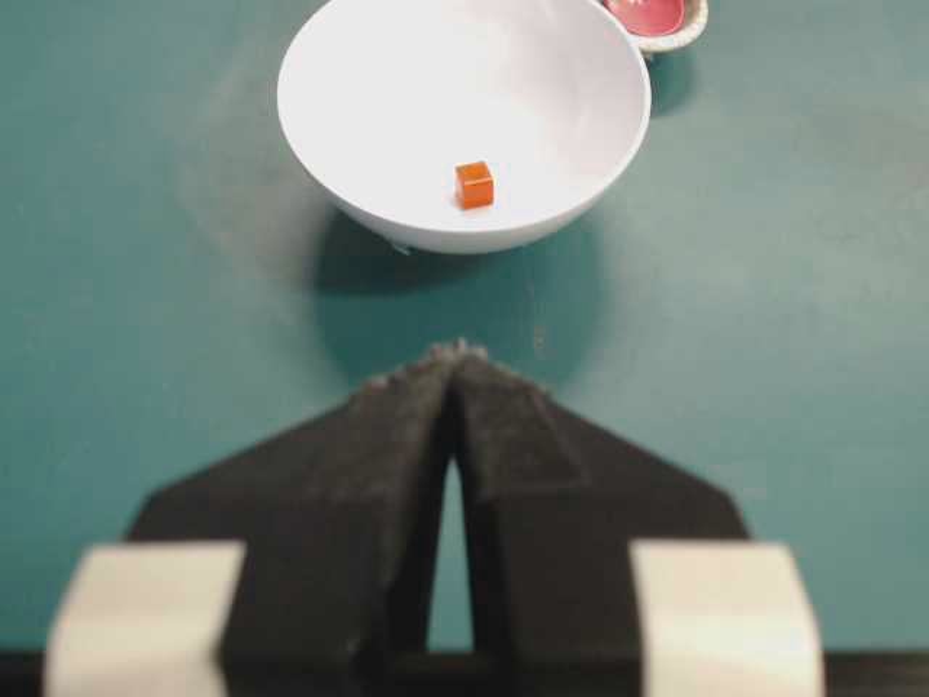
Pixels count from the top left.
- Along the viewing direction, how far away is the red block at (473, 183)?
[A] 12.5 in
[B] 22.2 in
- [A] 12.5 in
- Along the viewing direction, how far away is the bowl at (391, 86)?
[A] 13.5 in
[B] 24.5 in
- [A] 13.5 in
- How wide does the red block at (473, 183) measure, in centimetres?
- 1.3 cm
